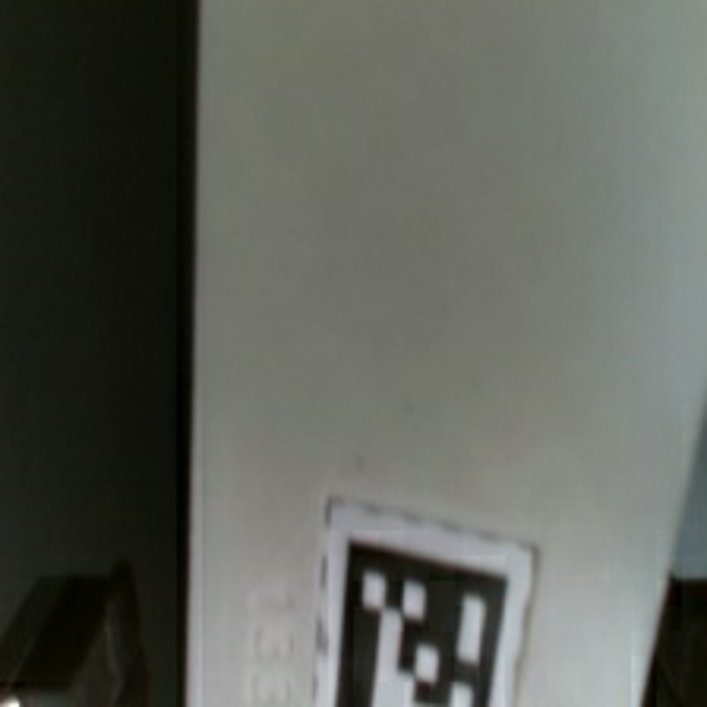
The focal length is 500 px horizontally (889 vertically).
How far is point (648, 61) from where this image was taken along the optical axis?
53 mm

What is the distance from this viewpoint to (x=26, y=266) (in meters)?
0.096

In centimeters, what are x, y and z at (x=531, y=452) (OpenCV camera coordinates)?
(2.1, 0.7, 6.1)

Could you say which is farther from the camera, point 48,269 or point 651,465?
point 48,269

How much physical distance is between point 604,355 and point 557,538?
0.046ft

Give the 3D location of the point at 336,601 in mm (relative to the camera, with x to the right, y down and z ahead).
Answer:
(-3, 19, 65)

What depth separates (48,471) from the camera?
0.341 ft

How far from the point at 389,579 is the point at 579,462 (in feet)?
0.081

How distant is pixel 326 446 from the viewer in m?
0.062

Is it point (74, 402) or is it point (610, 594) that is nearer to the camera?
point (610, 594)

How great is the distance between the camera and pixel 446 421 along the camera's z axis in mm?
60

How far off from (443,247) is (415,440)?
0.045 feet

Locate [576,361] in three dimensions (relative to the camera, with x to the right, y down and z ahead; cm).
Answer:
(2.6, 0.1, 5.9)

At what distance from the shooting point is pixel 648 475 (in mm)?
61

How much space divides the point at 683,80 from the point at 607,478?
27 mm

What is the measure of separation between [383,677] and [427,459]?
0.73 inches

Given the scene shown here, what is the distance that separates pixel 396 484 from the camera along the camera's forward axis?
0.203ft

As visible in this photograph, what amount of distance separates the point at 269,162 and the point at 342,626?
35 mm

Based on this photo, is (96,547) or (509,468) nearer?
(509,468)

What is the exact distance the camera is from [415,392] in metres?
0.060

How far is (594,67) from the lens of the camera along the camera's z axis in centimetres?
5.3
